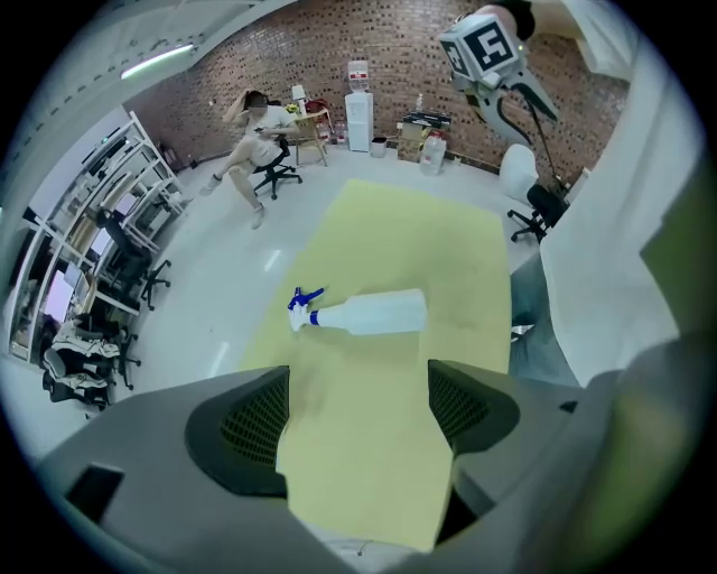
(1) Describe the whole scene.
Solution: A gripper's two jaws reach over a yellow surface where a white spray bottle with a blue trigger lies on its side. Behind it is a room with a pale floor and a brick wall, where a person sits on an office chair near a water dispenser. Shelving or desks with screens line the left side, and another gripper with a black-and-white marker cube is held up at the upper right.
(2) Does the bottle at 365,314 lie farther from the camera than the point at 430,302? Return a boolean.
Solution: false
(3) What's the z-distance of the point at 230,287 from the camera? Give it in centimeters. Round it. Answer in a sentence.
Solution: It's roughly 131 centimeters from the lens.
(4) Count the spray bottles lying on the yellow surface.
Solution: There is one spray bottle lying on the yellow surface.
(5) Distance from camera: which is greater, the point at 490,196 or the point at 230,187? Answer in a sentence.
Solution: The point at 230,187 is more distant.
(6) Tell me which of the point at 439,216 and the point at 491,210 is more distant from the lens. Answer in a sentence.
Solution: The point at 491,210 sits farther back.
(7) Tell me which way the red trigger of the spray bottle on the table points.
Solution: The trigger is blue, not red.
